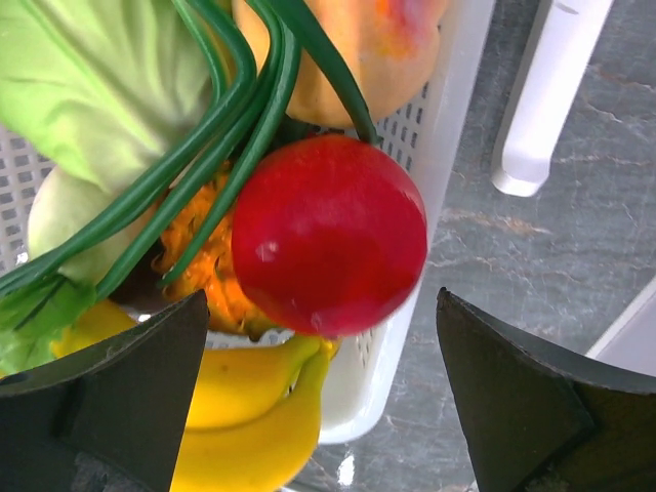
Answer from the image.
Question: In this picture, how far from the camera is the spot at pixel (x=488, y=62)?
A) 23.8 cm
B) 15.8 cm
Answer: A)

Question: Which is nearest the camera out of the spot at pixel (x=41, y=318) and the spot at pixel (x=511, y=360)?
A) the spot at pixel (x=511, y=360)
B) the spot at pixel (x=41, y=318)
Answer: A)

Question: What distance separates the spot at pixel (x=540, y=212) from the camera?
A) 16.0 cm
B) 46.3 cm
C) 27.3 cm
Answer: C)

Question: Calculate the distance from the spot at pixel (x=41, y=318) to the spot at pixel (x=18, y=342). Use cm.
Answer: 1.3 cm.

Question: Find the distance between the spot at pixel (x=18, y=342) and the camera.
A) 16.1 cm
B) 28.7 cm
Answer: A)

Question: Work out how far the spot at pixel (x=79, y=282) is from the camera's viewpoint.
A) 17.1 cm
B) 35.7 cm
Answer: A)

Question: What depth would a depth sensor at the camera report for the spot at pixel (x=560, y=33)?
A) 21.2 cm
B) 32.8 cm
Answer: A)

Question: Estimate, in the real 3D scene, the distance from the spot at pixel (x=511, y=360) to the spot at pixel (x=560, y=33).
A) 4.8 cm
B) 9.9 cm
C) 20.4 cm
Answer: C)

